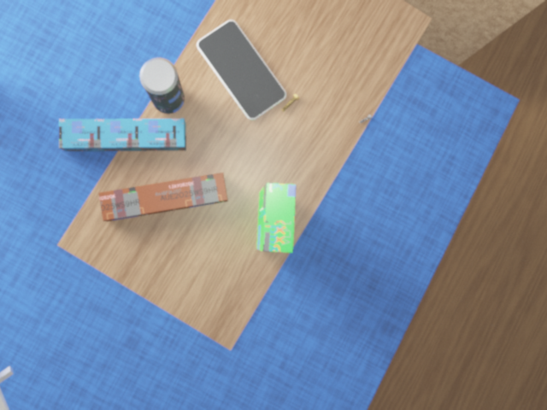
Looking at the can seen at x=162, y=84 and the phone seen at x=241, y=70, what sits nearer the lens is the can.
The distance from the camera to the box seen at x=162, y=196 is 0.885 m.
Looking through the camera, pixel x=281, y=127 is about 0.943 m away.
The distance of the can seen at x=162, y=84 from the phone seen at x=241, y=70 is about 0.179 m.
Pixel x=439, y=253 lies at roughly 0.953 m from the camera.
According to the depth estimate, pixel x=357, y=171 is 0.950 m from the camera.
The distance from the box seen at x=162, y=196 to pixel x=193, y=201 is 0.048 m.
